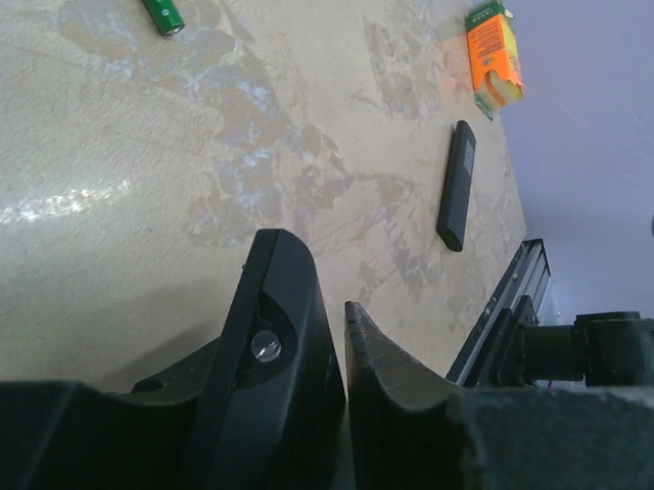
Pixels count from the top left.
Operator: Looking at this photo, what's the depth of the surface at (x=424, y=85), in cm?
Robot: 39.3
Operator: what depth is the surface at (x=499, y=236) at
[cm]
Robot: 52.3
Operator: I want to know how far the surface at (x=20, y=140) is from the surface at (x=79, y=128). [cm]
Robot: 1.8
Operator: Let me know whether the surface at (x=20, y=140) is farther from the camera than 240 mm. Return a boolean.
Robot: False
